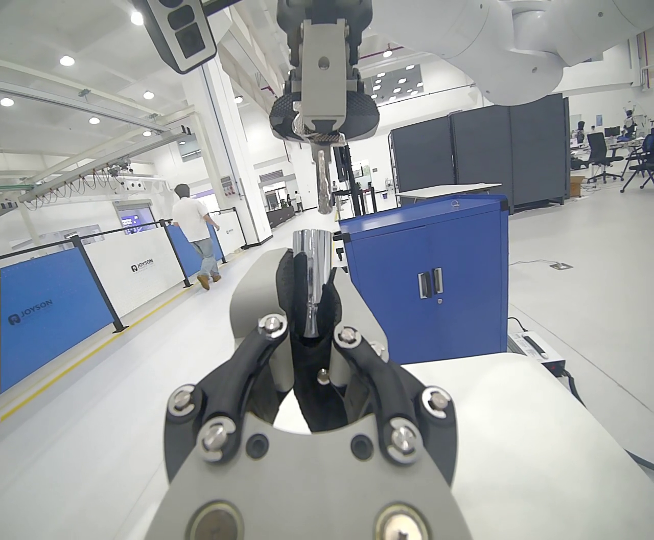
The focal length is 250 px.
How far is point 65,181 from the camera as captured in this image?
4806 mm

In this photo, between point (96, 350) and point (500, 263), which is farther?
point (96, 350)

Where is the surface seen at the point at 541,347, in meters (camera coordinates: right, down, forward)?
(1.109, 0.354, 1.120)

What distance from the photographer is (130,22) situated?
3472 millimetres

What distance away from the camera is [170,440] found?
6.0 centimetres

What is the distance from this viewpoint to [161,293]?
139.22 inches

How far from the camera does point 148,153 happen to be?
19.850ft

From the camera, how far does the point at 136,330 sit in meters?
2.771

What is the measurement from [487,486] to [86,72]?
6651 millimetres

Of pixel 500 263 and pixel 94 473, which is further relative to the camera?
pixel 94 473

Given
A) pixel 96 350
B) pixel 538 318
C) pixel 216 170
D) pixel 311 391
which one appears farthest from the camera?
pixel 216 170

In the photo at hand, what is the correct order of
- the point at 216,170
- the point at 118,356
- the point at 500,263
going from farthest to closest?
the point at 216,170, the point at 118,356, the point at 500,263

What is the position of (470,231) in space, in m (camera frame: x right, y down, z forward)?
(0.603, -0.162, 0.917)

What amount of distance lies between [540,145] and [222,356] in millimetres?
4839

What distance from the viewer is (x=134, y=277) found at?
10.293ft

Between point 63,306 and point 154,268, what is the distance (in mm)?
1253

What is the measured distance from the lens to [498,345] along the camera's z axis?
1084 mm

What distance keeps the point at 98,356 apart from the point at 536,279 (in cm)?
401.1

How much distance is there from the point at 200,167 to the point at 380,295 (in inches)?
261.22

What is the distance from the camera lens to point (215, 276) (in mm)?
4047

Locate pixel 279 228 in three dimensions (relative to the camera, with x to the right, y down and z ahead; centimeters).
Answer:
(-99.7, -135.6, 730.9)

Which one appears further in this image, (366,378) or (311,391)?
(311,391)

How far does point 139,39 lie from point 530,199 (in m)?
6.855
